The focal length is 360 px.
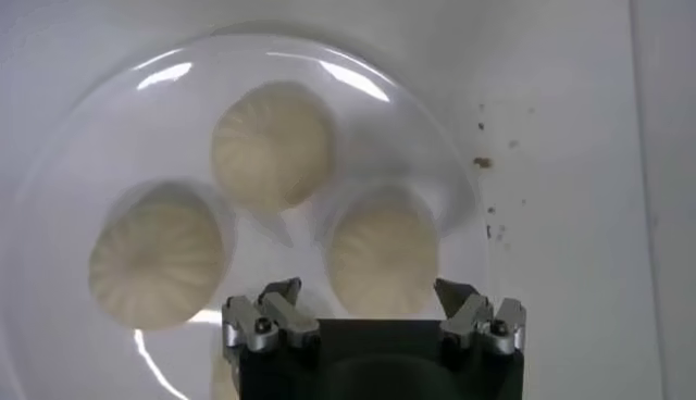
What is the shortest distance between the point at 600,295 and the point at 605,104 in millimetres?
163

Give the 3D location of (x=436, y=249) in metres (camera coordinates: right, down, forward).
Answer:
(0.063, 0.036, 0.267)

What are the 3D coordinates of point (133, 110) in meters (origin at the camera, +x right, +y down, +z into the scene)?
(-0.141, -0.059, 0.228)

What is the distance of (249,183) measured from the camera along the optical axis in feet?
0.82

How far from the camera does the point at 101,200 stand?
23.6 cm

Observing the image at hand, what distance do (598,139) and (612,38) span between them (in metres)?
0.09

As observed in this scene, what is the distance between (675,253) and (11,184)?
1.640 ft

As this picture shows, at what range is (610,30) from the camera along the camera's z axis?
0.30 m

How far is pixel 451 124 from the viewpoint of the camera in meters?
0.28

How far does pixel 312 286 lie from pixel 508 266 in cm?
15.7

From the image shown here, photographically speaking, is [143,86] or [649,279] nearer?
[143,86]

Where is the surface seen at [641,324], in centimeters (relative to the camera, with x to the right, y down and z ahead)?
(25.0, 10.6, 30.5)

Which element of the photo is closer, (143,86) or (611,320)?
(143,86)

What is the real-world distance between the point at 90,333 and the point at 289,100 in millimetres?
209

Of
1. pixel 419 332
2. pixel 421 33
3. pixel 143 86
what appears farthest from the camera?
pixel 421 33

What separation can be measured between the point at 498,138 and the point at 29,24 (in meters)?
0.35

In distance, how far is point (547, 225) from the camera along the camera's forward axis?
0.961 feet

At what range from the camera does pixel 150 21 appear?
0.824 ft

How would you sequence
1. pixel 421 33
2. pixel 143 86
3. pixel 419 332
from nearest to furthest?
pixel 419 332, pixel 143 86, pixel 421 33

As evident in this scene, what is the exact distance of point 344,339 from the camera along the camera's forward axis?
15.1 centimetres

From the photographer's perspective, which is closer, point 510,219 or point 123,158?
point 123,158

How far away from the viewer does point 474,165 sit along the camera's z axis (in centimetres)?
28.4

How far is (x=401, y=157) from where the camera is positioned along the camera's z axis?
256mm
